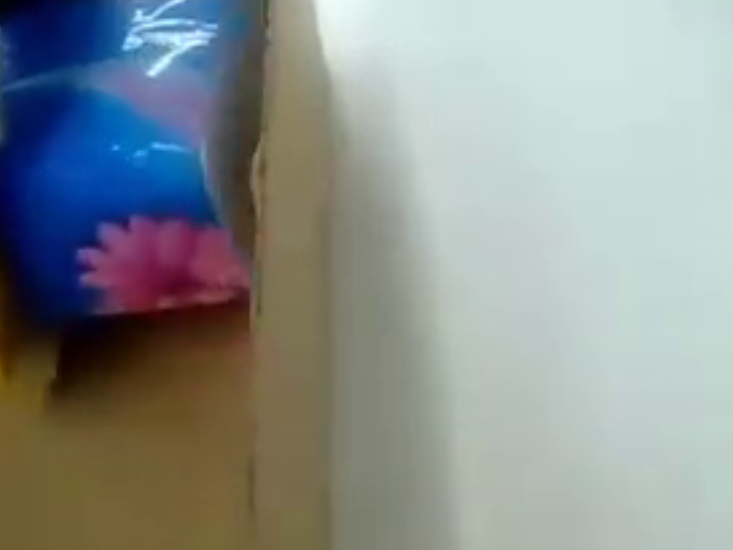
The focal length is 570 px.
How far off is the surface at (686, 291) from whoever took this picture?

162 millimeters

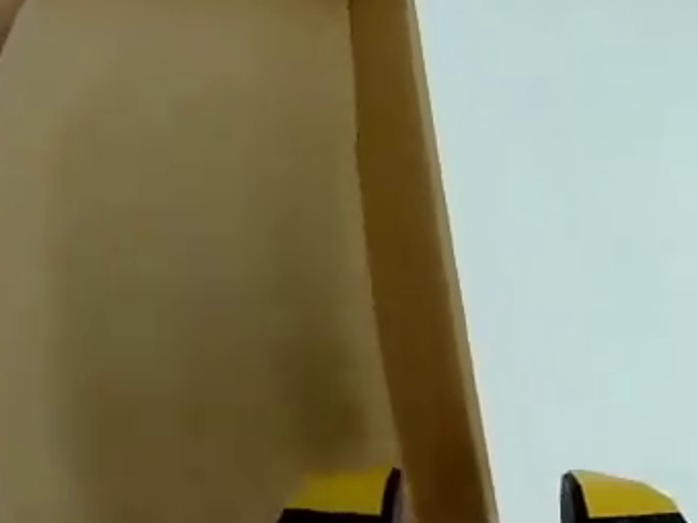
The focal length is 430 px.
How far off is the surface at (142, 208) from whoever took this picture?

125 millimeters

